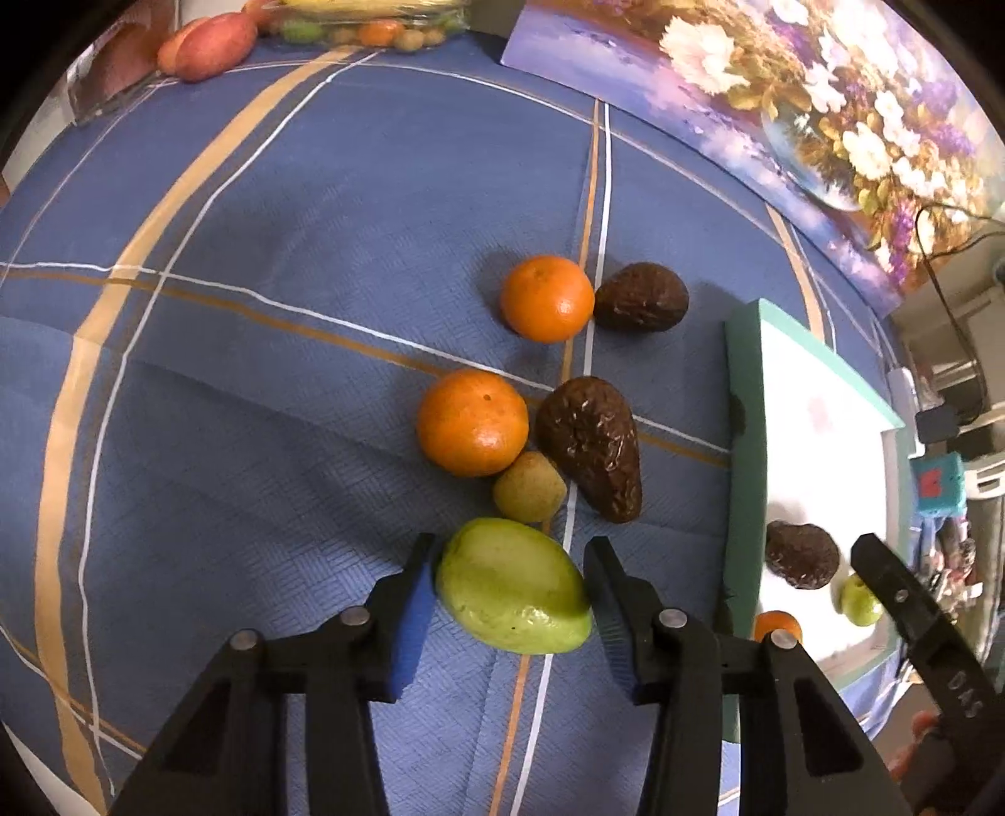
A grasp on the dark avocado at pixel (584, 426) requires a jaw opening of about 0.03 metres.
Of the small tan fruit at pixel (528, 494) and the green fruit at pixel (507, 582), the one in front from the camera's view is the green fruit.
